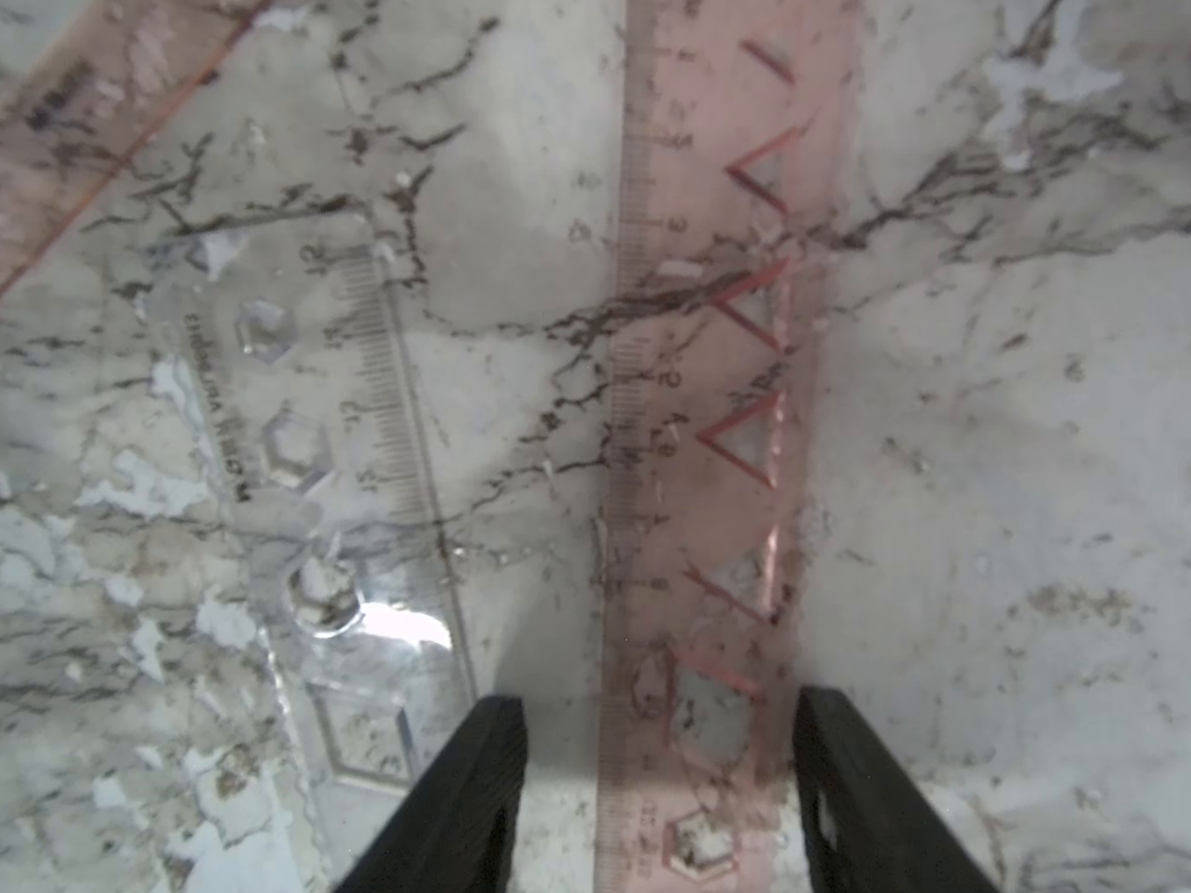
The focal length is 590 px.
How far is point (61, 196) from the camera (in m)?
0.081
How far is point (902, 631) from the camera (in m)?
0.094
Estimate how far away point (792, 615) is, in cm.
9.4
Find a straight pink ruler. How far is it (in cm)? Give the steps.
Position in the image: (736, 238)
Edges: (608, 411), (811, 427)
Size in pixels = √((811 − 608)² + (427 − 411)²) = 204 px
True size ≈ 3.0 cm
Depth = focal length × true size ÷ size in pixels = 590 × 3.0 ÷ 204 = 8.7 cm
